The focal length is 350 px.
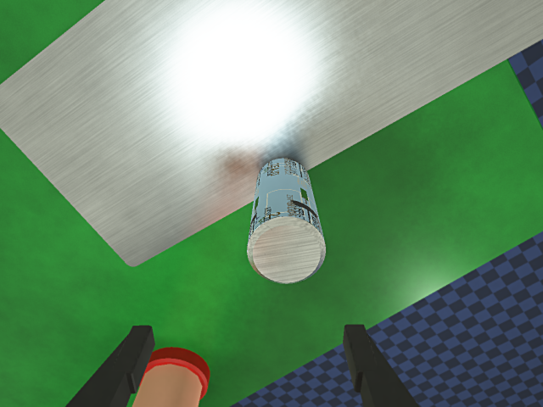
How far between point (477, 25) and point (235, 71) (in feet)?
0.680

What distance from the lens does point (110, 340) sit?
1.474 feet

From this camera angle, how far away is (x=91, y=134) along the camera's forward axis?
13.27 inches

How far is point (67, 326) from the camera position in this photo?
44.0 cm

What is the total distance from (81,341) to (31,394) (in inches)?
5.46

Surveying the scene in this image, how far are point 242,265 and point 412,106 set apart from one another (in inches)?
9.47

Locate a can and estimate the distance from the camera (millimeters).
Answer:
(285, 225), 224 millimeters

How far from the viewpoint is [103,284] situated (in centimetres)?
41.2

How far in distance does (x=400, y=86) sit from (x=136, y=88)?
23.9 cm

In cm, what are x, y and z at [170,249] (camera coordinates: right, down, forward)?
(-11.3, 5.1, 39.1)

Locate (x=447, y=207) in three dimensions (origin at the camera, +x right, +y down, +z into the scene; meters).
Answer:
(0.183, 0.004, 0.365)

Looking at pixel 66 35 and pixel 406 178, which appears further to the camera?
pixel 406 178

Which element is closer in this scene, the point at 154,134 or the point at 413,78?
the point at 413,78

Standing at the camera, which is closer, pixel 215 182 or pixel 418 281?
pixel 215 182

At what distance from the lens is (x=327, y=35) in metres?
0.299

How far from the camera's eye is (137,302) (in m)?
0.423

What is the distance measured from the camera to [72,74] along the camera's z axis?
1.031ft

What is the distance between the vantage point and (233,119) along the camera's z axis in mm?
330
